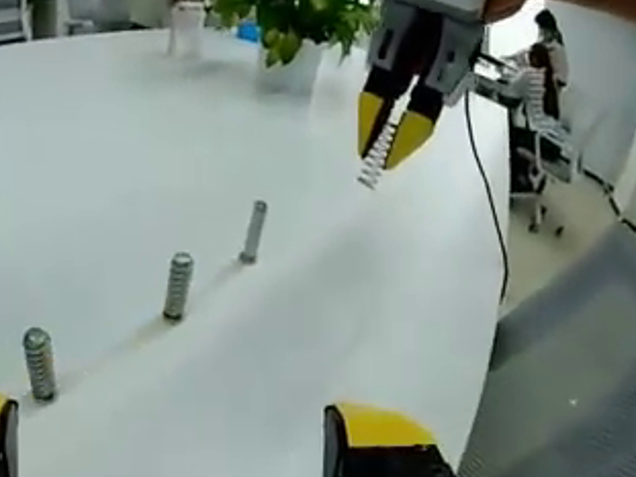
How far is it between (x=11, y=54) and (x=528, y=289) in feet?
8.392

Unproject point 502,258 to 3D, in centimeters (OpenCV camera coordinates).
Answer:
(25.3, 3.0, 54.9)

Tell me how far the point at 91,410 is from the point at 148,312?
97 millimetres

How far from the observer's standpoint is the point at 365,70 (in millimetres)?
1457

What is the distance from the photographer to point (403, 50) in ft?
1.008

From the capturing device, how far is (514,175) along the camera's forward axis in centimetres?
313.5

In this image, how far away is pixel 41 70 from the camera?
2.320ft

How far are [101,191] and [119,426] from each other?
279mm

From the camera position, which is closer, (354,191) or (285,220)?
(285,220)

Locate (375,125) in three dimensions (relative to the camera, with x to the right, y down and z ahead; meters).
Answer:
(0.046, -0.082, 0.316)

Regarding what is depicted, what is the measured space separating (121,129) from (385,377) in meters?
0.479

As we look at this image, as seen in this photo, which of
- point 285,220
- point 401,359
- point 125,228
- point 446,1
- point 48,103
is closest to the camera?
point 446,1

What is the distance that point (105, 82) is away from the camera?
709mm

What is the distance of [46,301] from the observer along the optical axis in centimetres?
27.2

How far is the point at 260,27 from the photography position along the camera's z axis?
2.596 ft

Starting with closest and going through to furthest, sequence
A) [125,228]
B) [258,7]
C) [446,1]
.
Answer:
1. [446,1]
2. [125,228]
3. [258,7]

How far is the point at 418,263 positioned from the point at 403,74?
8.81 inches

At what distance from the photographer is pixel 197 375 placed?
272 mm

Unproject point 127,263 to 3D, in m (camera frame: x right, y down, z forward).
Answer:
(-0.158, 0.022, 0.337)

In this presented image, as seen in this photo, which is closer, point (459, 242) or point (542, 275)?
point (459, 242)

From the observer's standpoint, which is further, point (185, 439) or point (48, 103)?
point (48, 103)

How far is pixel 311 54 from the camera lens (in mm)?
877

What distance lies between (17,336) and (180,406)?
124mm
